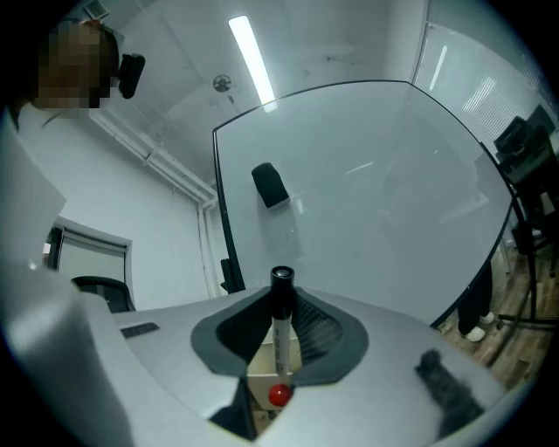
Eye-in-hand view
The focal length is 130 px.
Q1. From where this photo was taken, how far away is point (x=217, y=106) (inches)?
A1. 62.1 inches

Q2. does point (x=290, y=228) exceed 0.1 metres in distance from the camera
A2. yep

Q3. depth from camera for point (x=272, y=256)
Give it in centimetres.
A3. 25.7 centimetres

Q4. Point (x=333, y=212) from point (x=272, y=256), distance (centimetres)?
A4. 14.9 centimetres

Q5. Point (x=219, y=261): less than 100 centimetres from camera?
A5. nope

